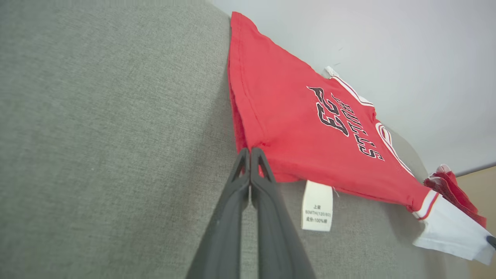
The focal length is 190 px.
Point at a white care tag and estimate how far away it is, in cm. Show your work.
Pixel: (317, 196)
Endpoints: (315, 230), (319, 183)
Apparent size = √((319 − 315)² + (230 − 183)²) = 47 px
Physical size ≈ 3.1 cm
Distance = focal length × physical size / apparent size = 190 × 3.1 / 47 = 12.5 cm
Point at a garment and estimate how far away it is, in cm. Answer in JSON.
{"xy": [303, 117], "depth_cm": 22.1}
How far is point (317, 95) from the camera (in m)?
0.28
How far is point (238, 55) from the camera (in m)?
0.23
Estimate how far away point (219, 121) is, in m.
0.18
